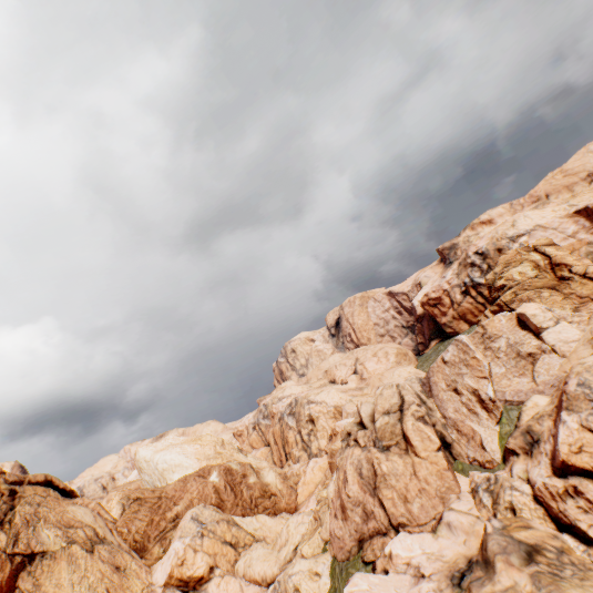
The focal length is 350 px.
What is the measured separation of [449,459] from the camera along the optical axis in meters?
26.1

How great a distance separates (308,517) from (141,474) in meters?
38.0

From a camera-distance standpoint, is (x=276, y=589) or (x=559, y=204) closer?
(x=276, y=589)

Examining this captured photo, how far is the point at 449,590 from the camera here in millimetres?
18383

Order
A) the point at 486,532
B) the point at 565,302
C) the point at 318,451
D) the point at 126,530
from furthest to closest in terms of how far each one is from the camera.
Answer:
the point at 318,451 → the point at 126,530 → the point at 565,302 → the point at 486,532

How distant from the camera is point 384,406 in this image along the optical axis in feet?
95.2

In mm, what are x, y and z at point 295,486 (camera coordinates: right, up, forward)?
(-356, -31188, 59541)

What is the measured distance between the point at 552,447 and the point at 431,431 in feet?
24.4

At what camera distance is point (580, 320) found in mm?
24998

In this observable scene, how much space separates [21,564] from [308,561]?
84.1ft

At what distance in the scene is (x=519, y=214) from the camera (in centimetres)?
7540

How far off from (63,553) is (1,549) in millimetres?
5704

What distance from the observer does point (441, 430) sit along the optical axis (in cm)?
2687

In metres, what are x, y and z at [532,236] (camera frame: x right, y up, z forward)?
(20.21, 5.17, 31.21)

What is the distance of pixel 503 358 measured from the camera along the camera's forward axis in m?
27.2

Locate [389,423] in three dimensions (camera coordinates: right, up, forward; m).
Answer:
(7.19, -9.95, 28.40)

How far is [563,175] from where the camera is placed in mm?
79856

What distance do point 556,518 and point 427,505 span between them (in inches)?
307

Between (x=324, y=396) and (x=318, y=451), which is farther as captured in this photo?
(x=324, y=396)

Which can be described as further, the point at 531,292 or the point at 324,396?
the point at 324,396

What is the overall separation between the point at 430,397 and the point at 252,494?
109 feet

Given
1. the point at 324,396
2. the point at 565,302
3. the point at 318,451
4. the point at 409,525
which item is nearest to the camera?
the point at 409,525

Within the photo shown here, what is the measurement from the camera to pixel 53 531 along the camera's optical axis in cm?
3522
